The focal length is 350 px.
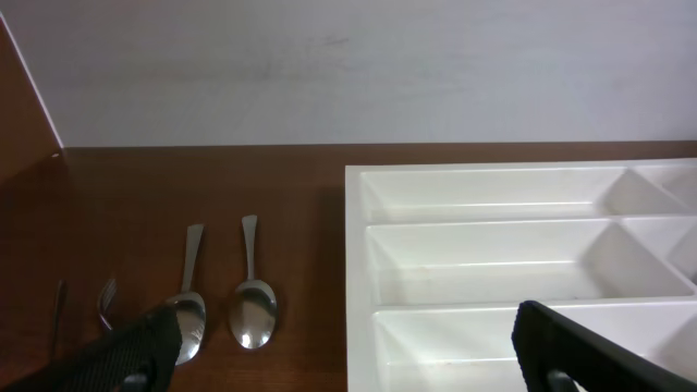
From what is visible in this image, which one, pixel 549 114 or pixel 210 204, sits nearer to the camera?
pixel 210 204

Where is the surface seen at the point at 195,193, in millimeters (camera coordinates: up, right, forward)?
(5, -218, 496)

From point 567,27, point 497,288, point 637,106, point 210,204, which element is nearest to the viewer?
point 497,288

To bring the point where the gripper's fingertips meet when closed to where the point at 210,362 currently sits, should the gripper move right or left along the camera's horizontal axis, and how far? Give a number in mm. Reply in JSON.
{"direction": "left", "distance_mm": 108}

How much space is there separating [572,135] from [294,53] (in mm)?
490

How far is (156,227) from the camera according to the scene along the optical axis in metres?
0.431

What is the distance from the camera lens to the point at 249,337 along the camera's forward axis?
28.2 centimetres

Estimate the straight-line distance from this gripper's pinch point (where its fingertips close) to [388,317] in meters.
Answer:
0.167

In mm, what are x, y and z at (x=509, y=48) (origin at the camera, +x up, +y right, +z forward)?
(230, 246, 545)

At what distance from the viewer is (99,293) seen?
33.6 centimetres

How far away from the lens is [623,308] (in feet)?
0.812

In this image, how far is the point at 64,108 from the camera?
2.004 ft

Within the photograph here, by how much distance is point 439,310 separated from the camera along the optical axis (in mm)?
251

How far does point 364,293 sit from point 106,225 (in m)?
0.358

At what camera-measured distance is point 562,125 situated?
60.0 centimetres

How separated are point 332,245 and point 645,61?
569mm

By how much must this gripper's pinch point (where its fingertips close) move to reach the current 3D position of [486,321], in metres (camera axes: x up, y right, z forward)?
(-0.056, 0.099, 0.159)

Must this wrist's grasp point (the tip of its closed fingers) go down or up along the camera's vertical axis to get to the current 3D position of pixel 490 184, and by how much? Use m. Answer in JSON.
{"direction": "up", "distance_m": 0.049}

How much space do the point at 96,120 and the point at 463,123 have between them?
0.644 metres

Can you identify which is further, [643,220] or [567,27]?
[567,27]

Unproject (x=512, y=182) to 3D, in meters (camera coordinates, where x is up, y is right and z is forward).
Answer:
(0.018, 0.199, 0.432)

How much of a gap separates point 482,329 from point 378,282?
11.4cm

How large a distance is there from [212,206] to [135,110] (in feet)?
0.948

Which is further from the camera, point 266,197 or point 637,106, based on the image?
point 637,106

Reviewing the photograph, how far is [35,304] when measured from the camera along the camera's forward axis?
327mm

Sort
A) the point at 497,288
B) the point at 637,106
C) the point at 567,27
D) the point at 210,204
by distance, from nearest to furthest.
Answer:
1. the point at 497,288
2. the point at 210,204
3. the point at 567,27
4. the point at 637,106

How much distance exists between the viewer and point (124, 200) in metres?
0.484
